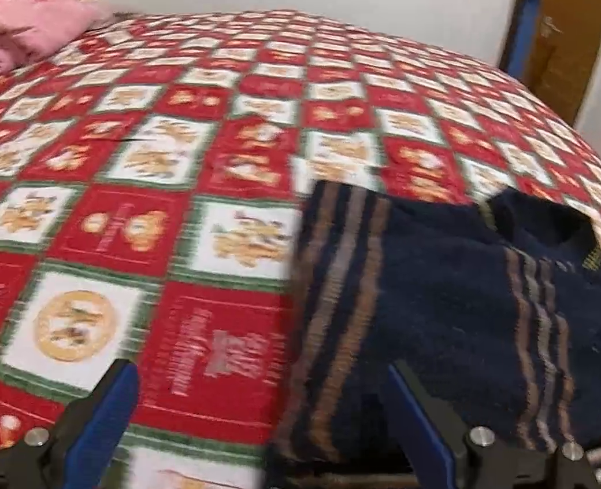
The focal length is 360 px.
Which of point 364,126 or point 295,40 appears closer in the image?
point 364,126

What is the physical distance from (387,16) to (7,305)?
2257mm

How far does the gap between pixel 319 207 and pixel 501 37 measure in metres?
2.477

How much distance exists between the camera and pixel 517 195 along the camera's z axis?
0.940 feet

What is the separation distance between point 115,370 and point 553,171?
0.606 meters

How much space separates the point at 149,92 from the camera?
0.434 m

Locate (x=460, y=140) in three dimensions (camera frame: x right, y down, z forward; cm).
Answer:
(21.7, -14.1, 42.9)

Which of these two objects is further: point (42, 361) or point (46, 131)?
point (46, 131)

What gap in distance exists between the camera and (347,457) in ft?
0.413

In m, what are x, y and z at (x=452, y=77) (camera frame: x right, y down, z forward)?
(0.385, -0.413, 0.749)

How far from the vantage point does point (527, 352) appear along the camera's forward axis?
6.71 inches

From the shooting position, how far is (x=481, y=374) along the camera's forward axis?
0.154m

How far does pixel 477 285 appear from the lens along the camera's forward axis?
7.91 inches

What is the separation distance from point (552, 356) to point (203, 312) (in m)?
0.219

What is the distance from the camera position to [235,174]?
0.310 m

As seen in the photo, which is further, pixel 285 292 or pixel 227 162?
pixel 227 162

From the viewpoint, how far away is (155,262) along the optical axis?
0.723 feet

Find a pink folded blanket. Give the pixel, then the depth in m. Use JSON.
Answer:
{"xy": [2, 31], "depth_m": 0.501}
